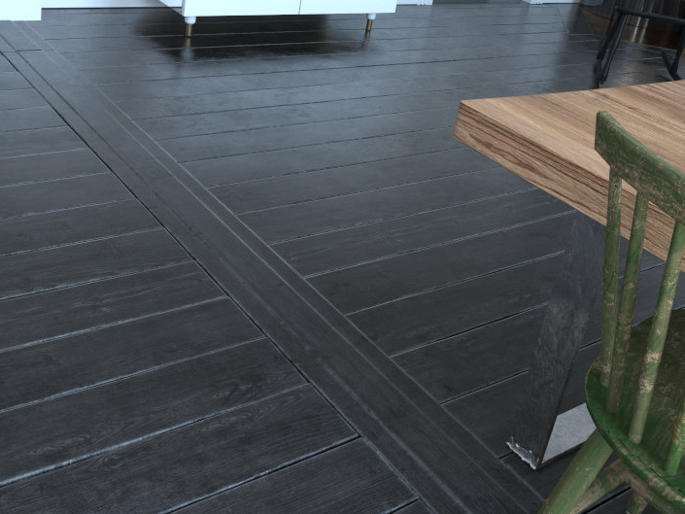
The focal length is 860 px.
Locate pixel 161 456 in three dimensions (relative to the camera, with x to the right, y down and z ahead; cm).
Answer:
(-32, 35, 158)

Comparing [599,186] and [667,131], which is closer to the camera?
[599,186]

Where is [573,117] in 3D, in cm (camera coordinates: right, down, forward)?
(37, -22, 135)

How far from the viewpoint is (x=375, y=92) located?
138 inches

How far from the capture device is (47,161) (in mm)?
2484

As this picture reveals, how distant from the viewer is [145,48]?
139 inches

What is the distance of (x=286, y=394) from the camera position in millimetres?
1776

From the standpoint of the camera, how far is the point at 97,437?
1.59 metres

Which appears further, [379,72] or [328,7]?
[328,7]

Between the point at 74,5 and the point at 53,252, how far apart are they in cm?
217

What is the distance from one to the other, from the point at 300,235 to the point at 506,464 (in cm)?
90

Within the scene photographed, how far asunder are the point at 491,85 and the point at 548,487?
8.25ft

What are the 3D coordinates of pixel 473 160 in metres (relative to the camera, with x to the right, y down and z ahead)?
(0.47, -0.34, 3.03)

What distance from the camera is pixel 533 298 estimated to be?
89.2 inches

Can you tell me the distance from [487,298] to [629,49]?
3320mm

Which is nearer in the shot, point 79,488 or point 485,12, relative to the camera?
point 79,488

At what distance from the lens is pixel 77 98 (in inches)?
115

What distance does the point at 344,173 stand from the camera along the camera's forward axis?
108 inches

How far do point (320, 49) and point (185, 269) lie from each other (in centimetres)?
208

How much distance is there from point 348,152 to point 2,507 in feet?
5.74

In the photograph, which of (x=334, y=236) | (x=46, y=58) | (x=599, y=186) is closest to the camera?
(x=599, y=186)

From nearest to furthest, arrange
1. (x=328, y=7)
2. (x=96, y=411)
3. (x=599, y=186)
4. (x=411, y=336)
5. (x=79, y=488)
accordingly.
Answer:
(x=599, y=186) < (x=79, y=488) < (x=96, y=411) < (x=411, y=336) < (x=328, y=7)

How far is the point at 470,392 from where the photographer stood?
189 cm
